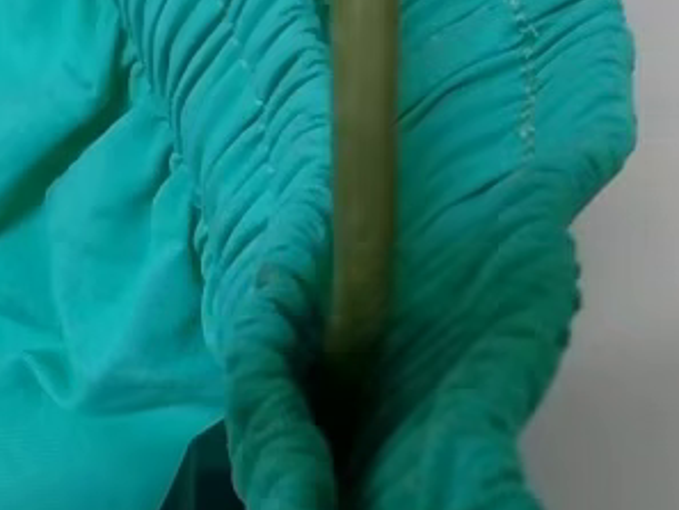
Q1. From the camera, how far is the point at (x=449, y=145)? Tell me briefly.
A1. 8.3 cm.

Q2. Let me know whether the point at (x=30, y=74) is farther from the camera than 22 cm. Return a boolean.
A2. False

Q3. How much is the distance from the point at (x=485, y=241) to the point at (x=158, y=46)? Tell me briefly.
A3. Around 4.6 cm, point to point.

Q4. Which of the point at (x=328, y=504) and the point at (x=158, y=46) is at the greater distance from the camera? Answer in a sentence.
A4. I think the point at (x=158, y=46).

Q5. the depth at the point at (x=485, y=241)? Tell me briefly.
A5. Roughly 7.3 cm from the viewpoint.

Q6. Is the camera closer to the point at (x=35, y=325) than to the point at (x=286, y=46)? Return a boolean.
A6. False

Q7. Give the 3D distance separating the point at (x=328, y=504) and the point at (x=286, y=46). Tell me briefly.
A7. About 4.5 cm, straight-line.

Q8. The point at (x=30, y=74) to the point at (x=35, y=325), how far? Tell me briefly.
A8. 3.3 cm

